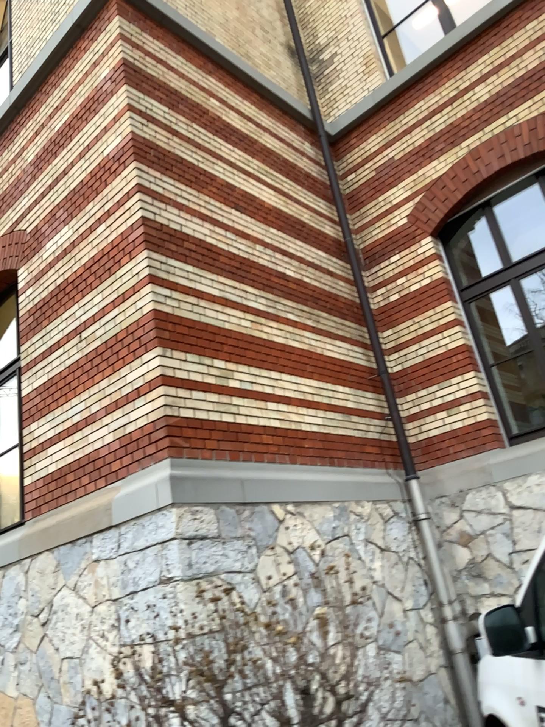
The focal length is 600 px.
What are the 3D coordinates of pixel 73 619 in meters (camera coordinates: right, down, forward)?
(-1.29, 1.72, 3.92)

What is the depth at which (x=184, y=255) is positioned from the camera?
4566mm

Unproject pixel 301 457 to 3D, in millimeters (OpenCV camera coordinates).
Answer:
(235, 802, 4758)

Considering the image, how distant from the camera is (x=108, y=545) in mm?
3852

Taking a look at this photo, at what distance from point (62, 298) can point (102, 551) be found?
6.95 ft

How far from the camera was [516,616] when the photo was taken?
2.68 meters

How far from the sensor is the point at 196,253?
4.68 meters

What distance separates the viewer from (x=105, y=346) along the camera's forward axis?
450 centimetres

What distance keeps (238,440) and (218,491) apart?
0.56 m

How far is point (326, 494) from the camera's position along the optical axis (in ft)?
15.2

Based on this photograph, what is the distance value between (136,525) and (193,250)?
6.91ft

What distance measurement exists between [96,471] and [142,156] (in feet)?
8.22

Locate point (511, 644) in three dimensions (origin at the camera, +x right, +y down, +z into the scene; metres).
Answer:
(1.04, 1.25, 2.61)

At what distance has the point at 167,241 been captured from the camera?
14.8 feet

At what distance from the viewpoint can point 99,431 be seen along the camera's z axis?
4375 millimetres

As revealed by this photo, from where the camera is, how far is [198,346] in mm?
4438

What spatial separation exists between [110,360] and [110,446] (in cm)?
63
